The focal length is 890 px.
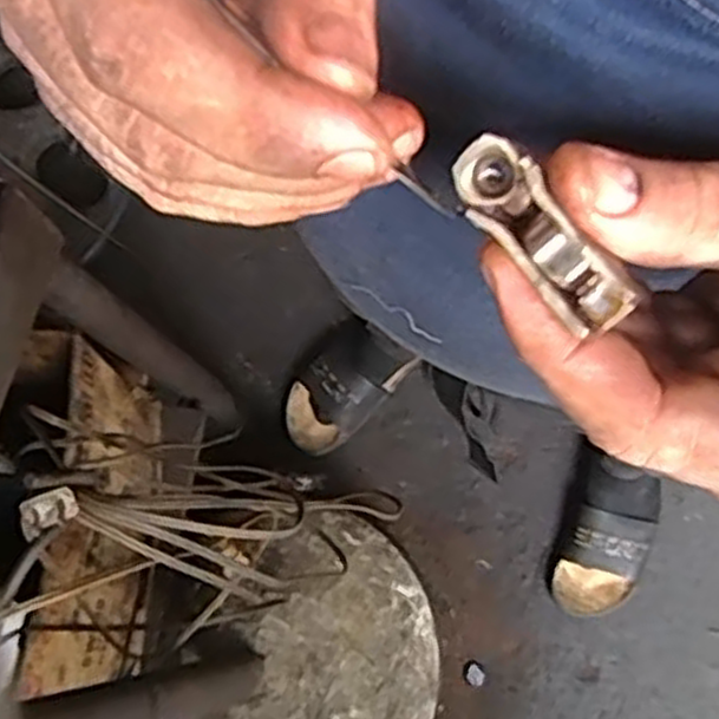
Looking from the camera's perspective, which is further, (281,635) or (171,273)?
(171,273)

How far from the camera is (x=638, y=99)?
0.225 metres

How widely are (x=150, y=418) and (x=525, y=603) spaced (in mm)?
595

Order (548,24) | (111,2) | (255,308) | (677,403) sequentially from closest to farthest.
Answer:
(111,2) < (677,403) < (548,24) < (255,308)

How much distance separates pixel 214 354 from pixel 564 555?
609 mm

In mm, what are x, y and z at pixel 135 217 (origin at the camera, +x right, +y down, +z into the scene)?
(-365, -233, 1474)

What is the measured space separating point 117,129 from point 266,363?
49.80 inches

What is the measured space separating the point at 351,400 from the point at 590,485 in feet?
1.206

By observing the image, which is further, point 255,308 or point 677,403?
point 255,308

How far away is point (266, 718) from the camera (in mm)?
1005

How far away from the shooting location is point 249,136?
13.7 cm

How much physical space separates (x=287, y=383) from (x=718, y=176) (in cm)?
124.8

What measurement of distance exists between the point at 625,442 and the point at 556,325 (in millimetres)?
27

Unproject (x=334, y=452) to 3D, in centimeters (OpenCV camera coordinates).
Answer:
(-3.6, 14.2, 140.4)

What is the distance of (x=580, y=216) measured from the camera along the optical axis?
15.9 cm

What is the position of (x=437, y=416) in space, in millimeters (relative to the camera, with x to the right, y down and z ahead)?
(119, 85, 1363)

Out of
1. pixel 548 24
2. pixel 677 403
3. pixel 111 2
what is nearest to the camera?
pixel 111 2

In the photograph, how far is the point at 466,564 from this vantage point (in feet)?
4.346

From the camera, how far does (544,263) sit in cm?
16.8

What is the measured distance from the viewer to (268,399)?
1390 mm

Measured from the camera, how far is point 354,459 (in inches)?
54.62

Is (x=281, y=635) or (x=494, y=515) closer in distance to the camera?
(x=281, y=635)

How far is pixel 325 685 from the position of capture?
40.37 inches
